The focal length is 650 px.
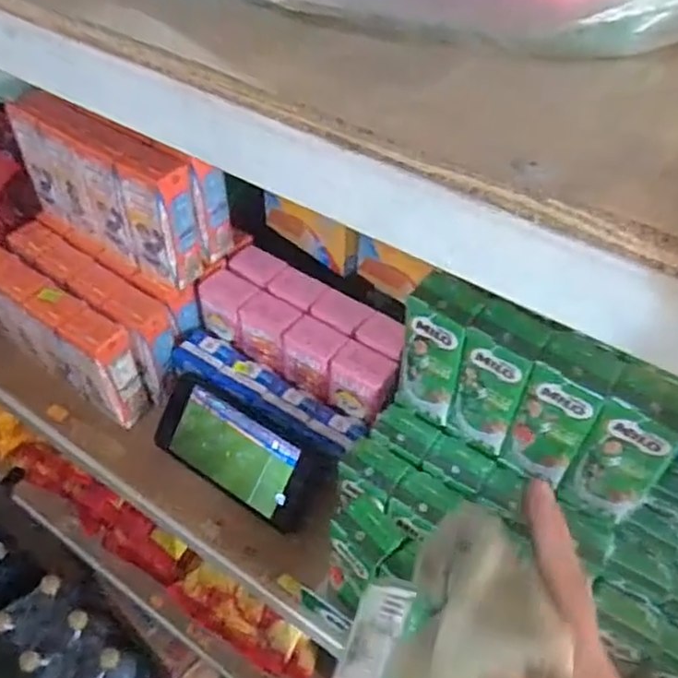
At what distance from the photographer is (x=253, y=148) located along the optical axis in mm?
240

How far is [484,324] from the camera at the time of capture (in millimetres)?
421

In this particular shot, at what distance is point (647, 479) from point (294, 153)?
1.065 ft

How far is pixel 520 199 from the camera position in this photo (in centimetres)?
18.9

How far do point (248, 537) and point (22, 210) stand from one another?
1.377 ft

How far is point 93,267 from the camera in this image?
633mm

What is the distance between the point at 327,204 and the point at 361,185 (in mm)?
16

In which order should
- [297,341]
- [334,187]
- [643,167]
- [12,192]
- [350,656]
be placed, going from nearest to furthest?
[643,167] → [334,187] → [350,656] → [297,341] → [12,192]

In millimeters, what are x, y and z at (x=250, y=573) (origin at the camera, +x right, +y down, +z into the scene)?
(-77, 204, 566)

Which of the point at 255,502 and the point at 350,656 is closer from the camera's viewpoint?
the point at 350,656

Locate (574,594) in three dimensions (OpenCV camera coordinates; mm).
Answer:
(99, 107, 272)

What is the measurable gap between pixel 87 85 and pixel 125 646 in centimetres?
108.8

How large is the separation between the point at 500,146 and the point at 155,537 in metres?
0.809

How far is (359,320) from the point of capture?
59.6 centimetres

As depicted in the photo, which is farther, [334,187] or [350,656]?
[350,656]

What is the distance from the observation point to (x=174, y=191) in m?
0.543

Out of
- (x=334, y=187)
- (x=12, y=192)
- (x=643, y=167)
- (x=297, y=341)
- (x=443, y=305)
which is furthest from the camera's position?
(x=12, y=192)

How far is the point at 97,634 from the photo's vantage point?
112.3 cm

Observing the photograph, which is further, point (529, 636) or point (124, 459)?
point (124, 459)

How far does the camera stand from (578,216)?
0.182 m

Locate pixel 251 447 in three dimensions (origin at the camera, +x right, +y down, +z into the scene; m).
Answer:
(-0.079, 0.098, 0.590)

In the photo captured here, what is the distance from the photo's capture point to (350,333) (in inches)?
23.27

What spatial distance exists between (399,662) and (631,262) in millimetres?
181
